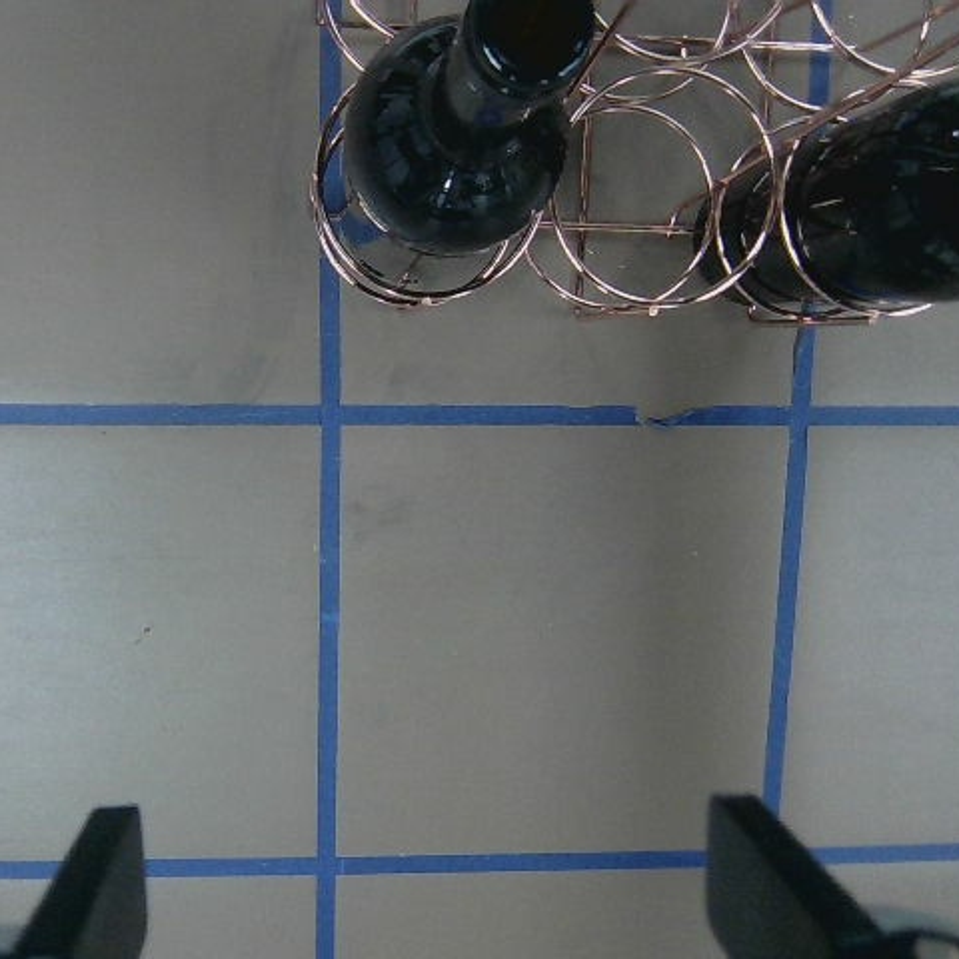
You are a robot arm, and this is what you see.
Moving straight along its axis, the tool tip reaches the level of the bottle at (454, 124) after 10 cm.
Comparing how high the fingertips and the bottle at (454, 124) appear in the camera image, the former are lower.
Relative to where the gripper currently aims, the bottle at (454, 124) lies 2 cm right and 15 cm up.
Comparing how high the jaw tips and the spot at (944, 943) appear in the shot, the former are higher.
